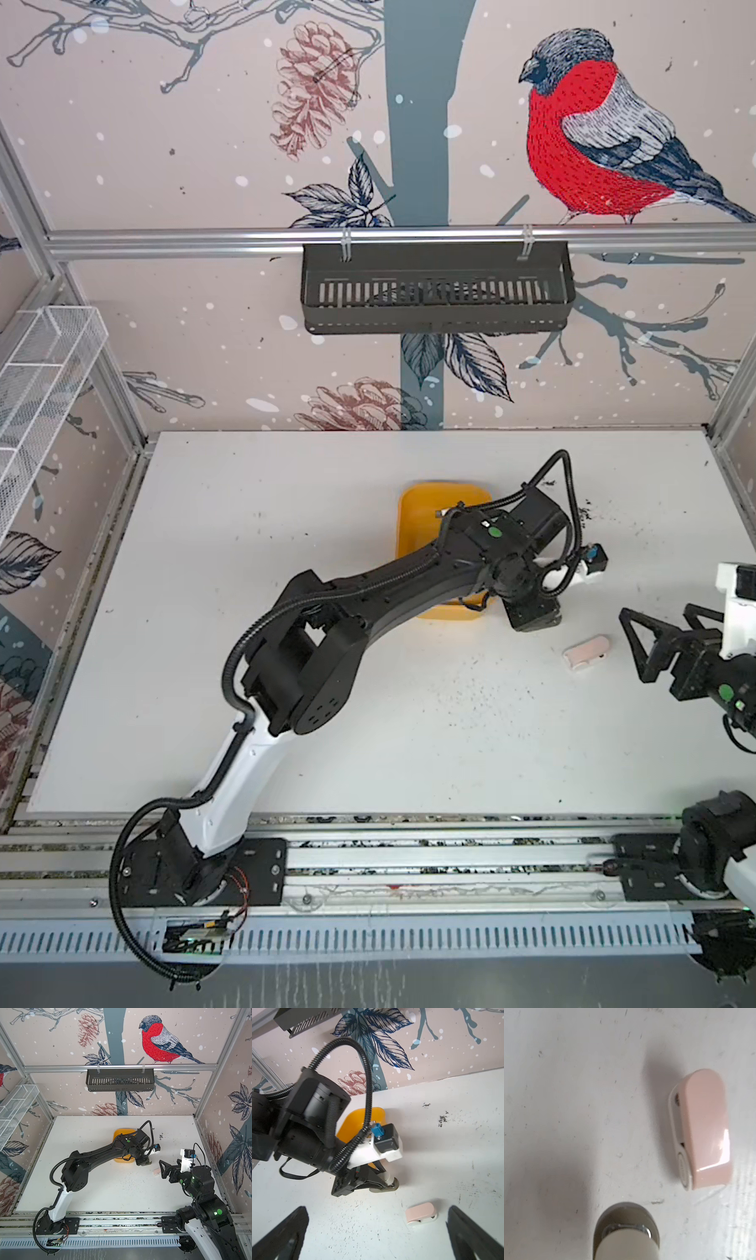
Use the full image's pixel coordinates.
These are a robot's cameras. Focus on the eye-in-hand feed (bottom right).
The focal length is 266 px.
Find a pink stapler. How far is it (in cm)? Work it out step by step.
Location: (703, 1129)
Endpoints: (694, 1072), (705, 1186)
Apparent size = sqrt((705 - 694)^2 + (1186 - 1072)^2) = 115 px
Real size: about 6.1 cm
Distance from the camera = focal length * real size / apparent size = 266 * 6.1 / 115 = 14.1 cm
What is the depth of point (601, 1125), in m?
0.18
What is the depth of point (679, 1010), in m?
0.19
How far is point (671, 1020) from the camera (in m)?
0.19
